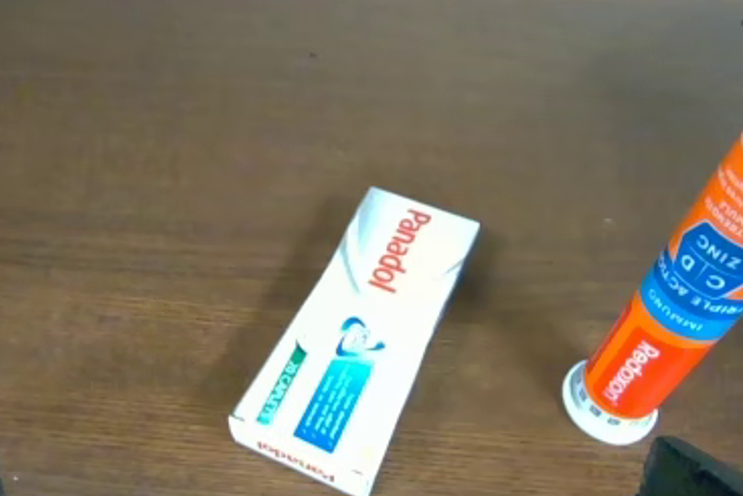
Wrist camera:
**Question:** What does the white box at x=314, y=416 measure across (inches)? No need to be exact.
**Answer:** 2 inches.

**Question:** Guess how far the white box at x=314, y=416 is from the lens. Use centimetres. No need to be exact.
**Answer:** 21 centimetres.

